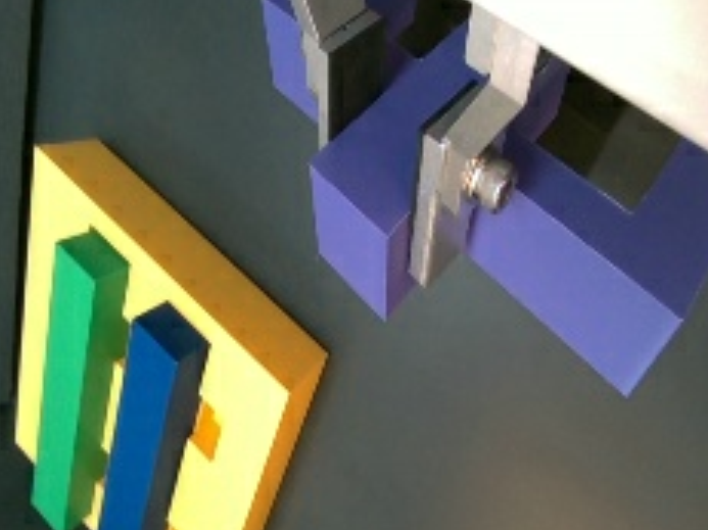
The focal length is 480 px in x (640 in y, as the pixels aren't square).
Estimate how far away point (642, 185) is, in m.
0.24
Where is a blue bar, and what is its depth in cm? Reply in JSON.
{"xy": [157, 415], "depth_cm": 30.5}
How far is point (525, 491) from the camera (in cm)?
29.9
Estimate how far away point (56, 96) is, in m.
0.39
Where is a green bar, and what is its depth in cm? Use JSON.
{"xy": [87, 332], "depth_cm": 31.8}
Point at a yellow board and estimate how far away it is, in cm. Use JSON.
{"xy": [262, 372], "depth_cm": 29.5}
